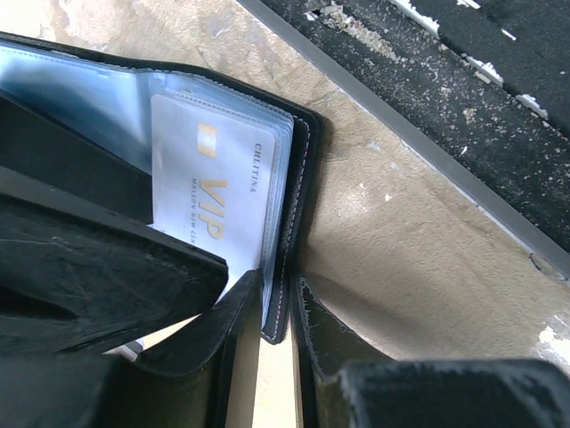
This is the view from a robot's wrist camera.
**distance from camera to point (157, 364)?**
Roughly 6.6 centimetres.

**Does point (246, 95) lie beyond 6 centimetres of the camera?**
Yes.

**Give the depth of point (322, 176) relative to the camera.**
Roughly 13.1 centimetres.

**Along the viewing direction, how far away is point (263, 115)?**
Roughly 12.7 centimetres.

